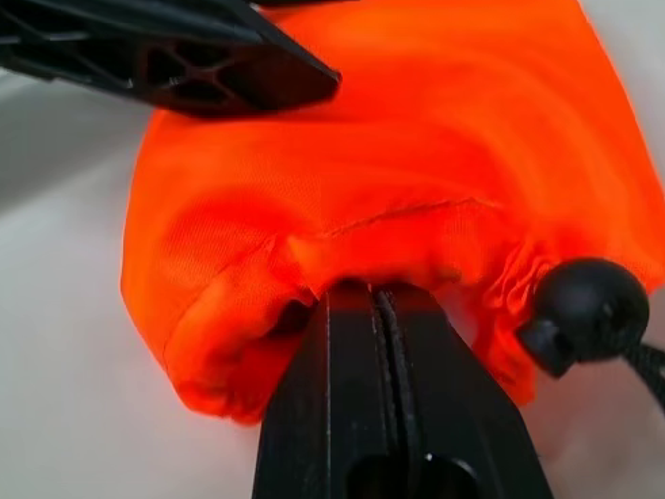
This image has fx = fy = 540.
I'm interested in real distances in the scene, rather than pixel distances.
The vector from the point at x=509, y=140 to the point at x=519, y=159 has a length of 0.3 in.
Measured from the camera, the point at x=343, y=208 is 3.6 in away.
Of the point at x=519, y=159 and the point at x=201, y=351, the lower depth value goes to the point at x=201, y=351.
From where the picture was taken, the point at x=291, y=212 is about 3.6 in away.
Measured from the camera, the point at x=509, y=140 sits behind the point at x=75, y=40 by 0.8 in.
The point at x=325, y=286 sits 3.4 in from the camera.
